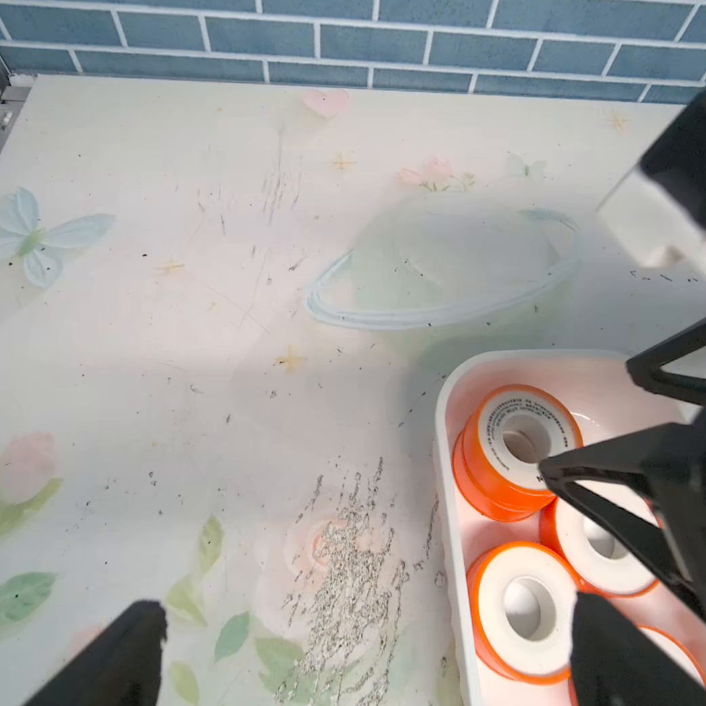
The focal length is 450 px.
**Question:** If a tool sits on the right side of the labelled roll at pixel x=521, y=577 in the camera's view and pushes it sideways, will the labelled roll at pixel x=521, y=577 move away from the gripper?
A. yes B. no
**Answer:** B

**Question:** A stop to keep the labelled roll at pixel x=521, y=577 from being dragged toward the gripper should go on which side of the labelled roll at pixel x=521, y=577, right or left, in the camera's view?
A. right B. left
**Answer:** B

